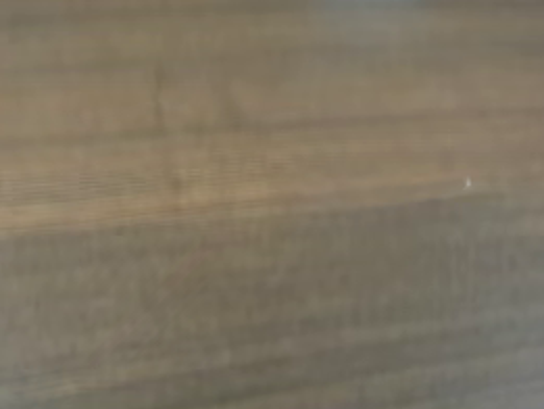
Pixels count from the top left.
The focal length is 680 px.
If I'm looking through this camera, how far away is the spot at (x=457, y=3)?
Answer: Looks like 43.5 cm.
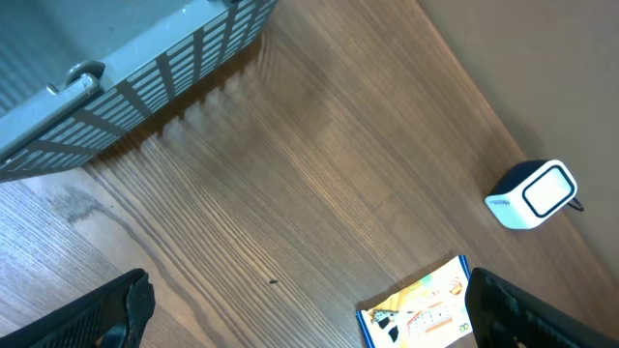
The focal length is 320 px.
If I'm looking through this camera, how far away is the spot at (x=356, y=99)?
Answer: Looks like 52.8 cm.
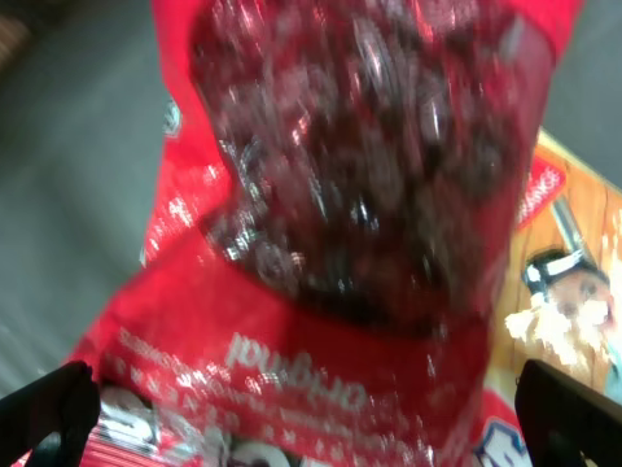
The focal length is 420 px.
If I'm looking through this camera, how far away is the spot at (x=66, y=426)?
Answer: Looks like 8.4 cm.
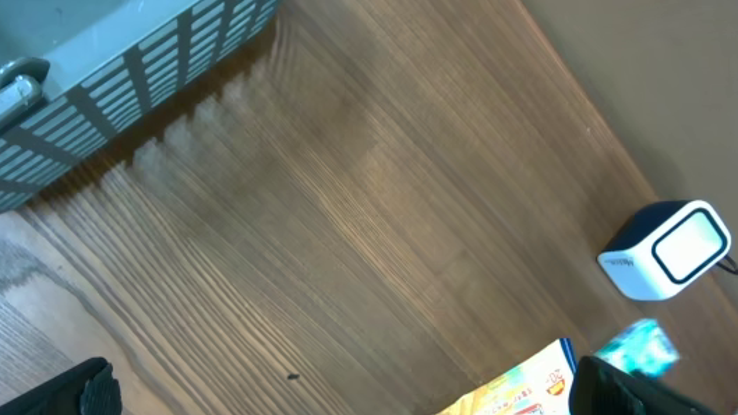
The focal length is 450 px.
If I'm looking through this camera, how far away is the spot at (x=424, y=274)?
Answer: Looks like 52.6 cm.
